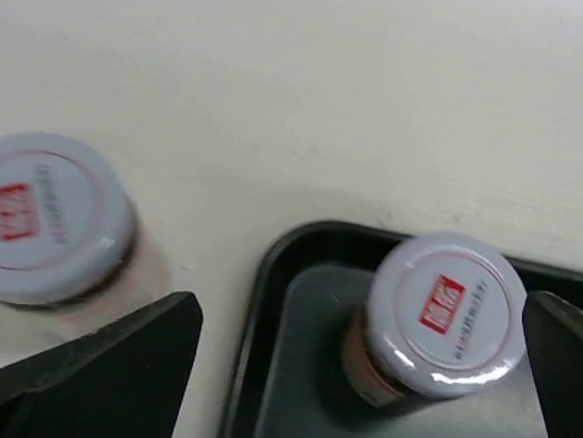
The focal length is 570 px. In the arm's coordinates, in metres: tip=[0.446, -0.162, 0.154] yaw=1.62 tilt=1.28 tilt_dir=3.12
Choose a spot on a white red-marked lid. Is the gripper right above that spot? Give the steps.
White red-marked lid: at (34, 220)
Where the gripper would land: (307, 385)
Error right in the image ≈ -0.104 m
Error up in the image ≈ 0.039 m
Image right, in the arm's axes = (cos(yaw), sin(yaw)) = (cos(1.62), sin(1.62)) = (-0.049, 0.999)
Image up, in the arm's axes = (-sin(yaw), cos(yaw)) = (-0.999, -0.049)
Move = error right × image right + error up × image up = -0.104 × (-0.049, 0.999) + 0.039 × (-0.999, -0.049) = (-0.034, -0.106) m
Target = tip + move = (0.446, -0.162) + (-0.034, -0.106) = (0.412, -0.268) m
Length of the move = √((-0.034)² + (-0.106)²) = 0.111 m
Lined up (within 0.02 m)? 0.111 ≥ 0.02, so no
